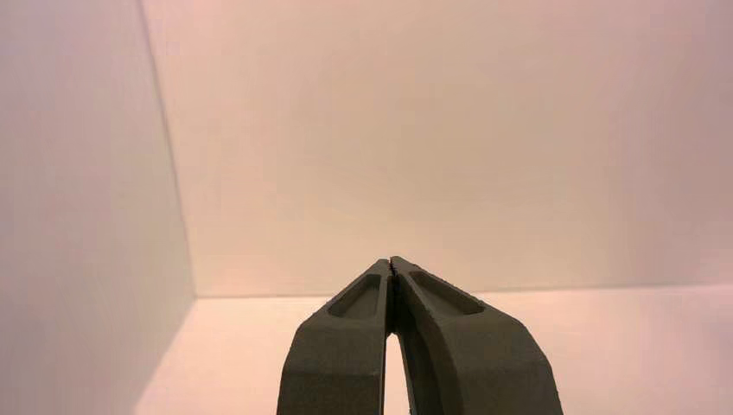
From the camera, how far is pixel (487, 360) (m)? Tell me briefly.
Measured from the camera, pixel (487, 360) is 0.071 meters away.
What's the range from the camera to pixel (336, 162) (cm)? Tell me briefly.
The camera is separated from pixel (336, 162) by 58.9 centimeters.
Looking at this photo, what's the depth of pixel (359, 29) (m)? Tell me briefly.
Pixel (359, 29) sits 0.511 meters from the camera.
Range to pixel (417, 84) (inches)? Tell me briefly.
Measured from the camera, pixel (417, 84) is 21.3 inches away.
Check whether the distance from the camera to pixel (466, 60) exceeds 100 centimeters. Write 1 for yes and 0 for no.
0
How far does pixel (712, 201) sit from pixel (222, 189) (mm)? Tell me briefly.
The distance from pixel (222, 189) to pixel (712, 201) is 834 millimeters.
